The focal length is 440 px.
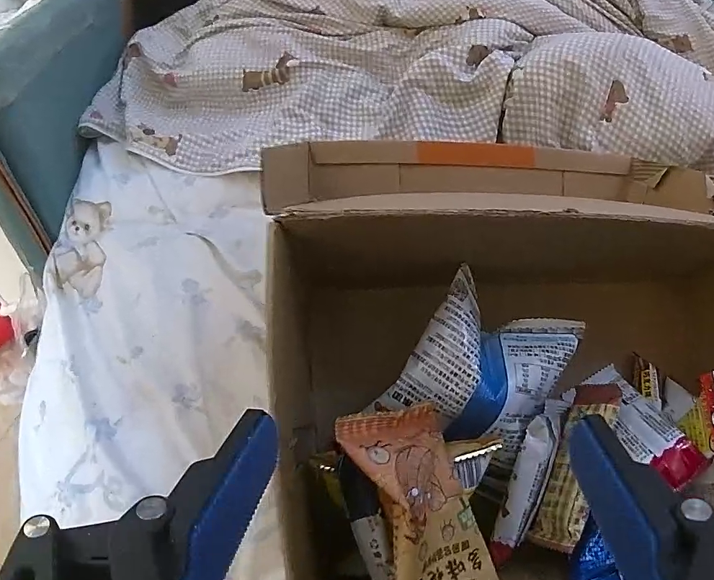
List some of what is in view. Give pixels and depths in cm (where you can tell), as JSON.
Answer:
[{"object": "crumpled checked quilt", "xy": [456, 54], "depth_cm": 42.8}, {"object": "white printed sheet", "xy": [145, 343], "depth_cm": 31.5}, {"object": "teal cushion", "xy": [37, 99]}, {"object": "open cardboard box", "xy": [635, 249], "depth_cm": 20.6}]

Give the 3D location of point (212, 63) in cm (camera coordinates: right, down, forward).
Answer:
(-19.1, -28.4, 49.2)

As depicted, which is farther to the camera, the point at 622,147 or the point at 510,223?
the point at 622,147

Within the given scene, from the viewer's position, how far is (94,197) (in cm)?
42.1

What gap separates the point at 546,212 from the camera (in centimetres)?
16.8

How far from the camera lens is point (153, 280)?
354 mm

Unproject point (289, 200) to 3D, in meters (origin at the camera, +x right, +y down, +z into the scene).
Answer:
(-0.028, -0.036, 0.178)

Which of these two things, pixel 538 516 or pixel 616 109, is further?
pixel 616 109

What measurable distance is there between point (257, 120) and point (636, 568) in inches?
20.28

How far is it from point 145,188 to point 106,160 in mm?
94

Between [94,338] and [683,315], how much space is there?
45.4cm

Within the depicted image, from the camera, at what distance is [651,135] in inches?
13.27

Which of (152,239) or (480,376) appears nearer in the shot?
(480,376)

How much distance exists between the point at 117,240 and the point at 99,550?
0.381 m

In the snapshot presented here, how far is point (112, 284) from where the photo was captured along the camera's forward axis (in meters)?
0.352

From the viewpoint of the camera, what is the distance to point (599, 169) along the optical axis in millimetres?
333

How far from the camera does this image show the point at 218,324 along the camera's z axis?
32.7 cm

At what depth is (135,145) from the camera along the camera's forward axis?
0.436 metres
